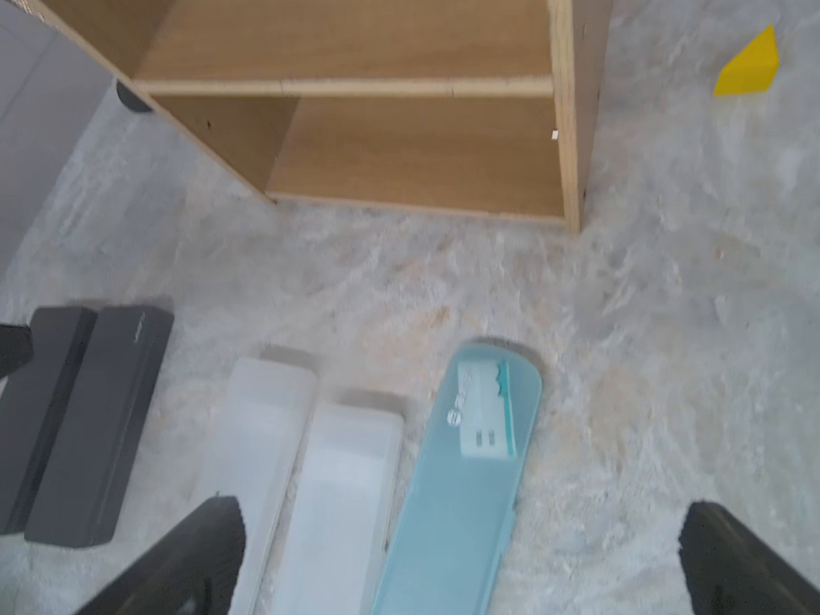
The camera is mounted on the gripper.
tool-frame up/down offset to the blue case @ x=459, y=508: 0.226 m down.
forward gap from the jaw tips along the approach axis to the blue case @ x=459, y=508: 0.165 m.
